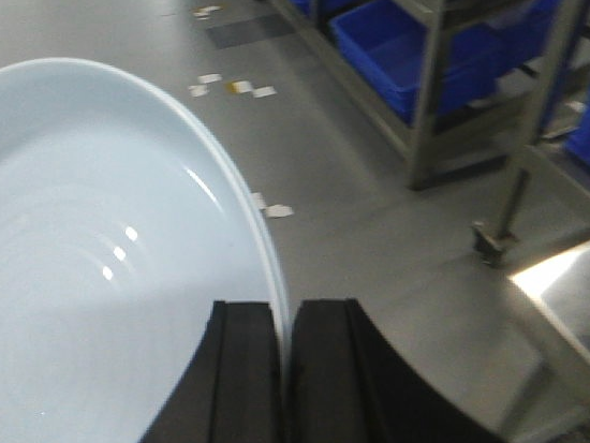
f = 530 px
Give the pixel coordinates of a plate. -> 69,277
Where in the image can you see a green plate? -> No green plate in this image
